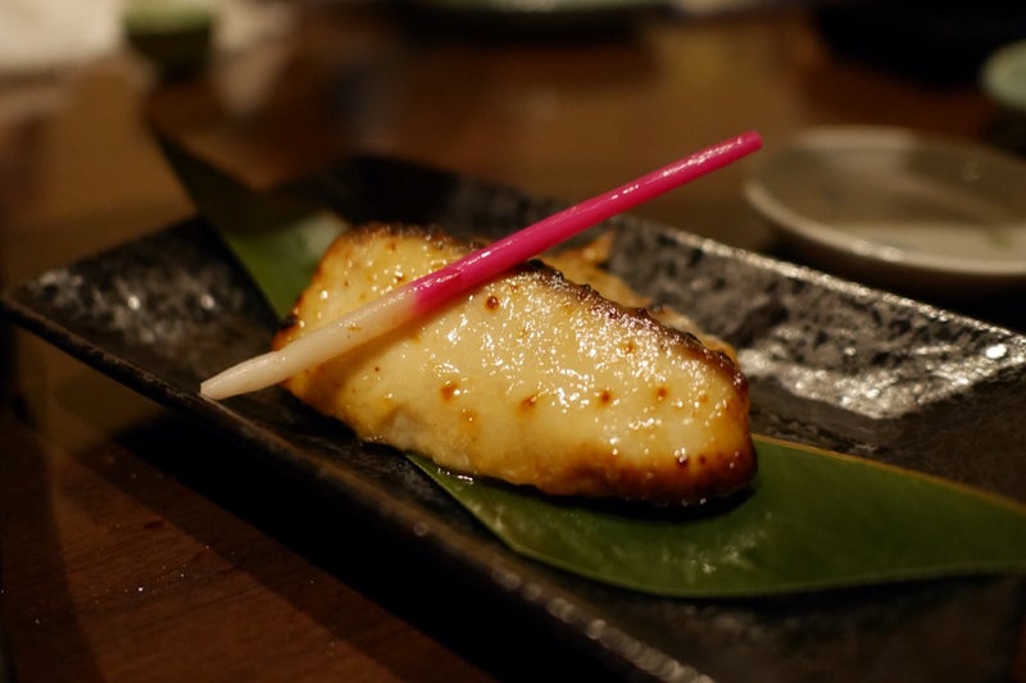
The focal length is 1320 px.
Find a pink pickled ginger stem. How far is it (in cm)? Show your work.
Pixel: (466, 274)
Edge pixels: (208, 397), (758, 136)
Size in pixels = √((758 − 208)² + (397 − 136)²) = 609 px
Actual size ≈ 11.6 cm
Depth = focal length × actual size / size in pixels = 1320 × 11.6 / 609 = 25.1 cm
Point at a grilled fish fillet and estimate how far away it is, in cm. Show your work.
Pixel: (527, 378)
Edge pixels: (296, 309), (754, 455)
Size in pixels = √((754 − 296)² + (455 − 309)²) = 481 px
Actual size ≈ 8.9 cm
Depth = focal length × actual size / size in pixels = 1320 × 8.9 / 481 = 24.4 cm
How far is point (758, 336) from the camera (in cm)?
29.2
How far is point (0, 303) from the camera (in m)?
0.275
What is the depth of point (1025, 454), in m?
0.241
